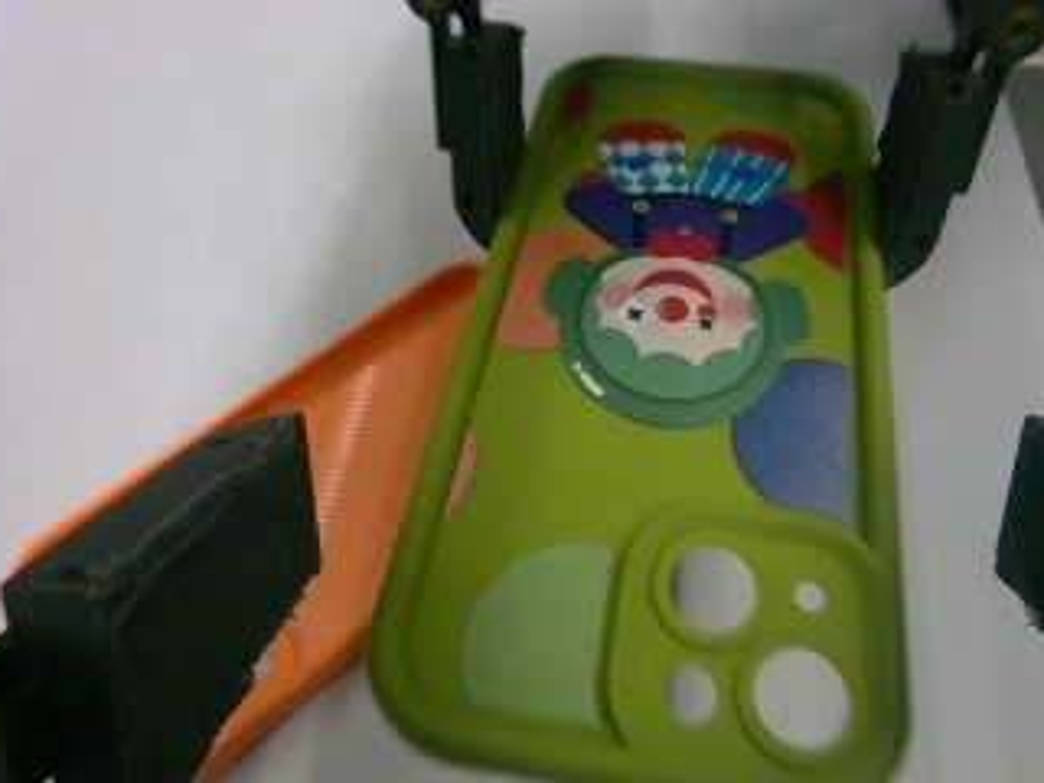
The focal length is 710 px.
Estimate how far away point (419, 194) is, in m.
0.247
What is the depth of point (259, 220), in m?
0.242
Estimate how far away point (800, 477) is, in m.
0.096
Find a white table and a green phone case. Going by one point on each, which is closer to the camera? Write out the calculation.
White table: at (145, 197), depth ≈ 24.8 cm
Green phone case: at (670, 442), depth ≈ 10.0 cm
Compare the depths: 10.0 < 24.8
Closer: green phone case
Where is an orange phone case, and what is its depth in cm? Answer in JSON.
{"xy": [340, 474], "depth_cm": 19.7}
